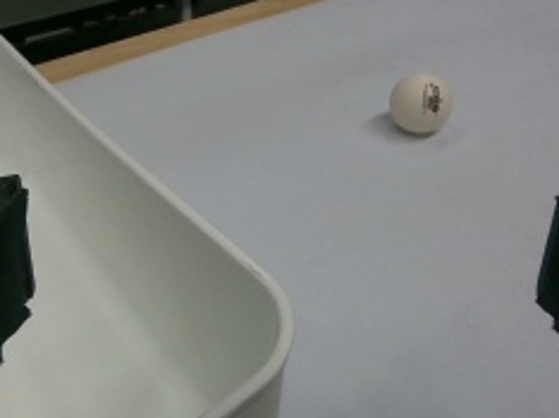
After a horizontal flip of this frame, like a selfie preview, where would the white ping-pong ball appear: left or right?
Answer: left
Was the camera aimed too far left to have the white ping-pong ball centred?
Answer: yes
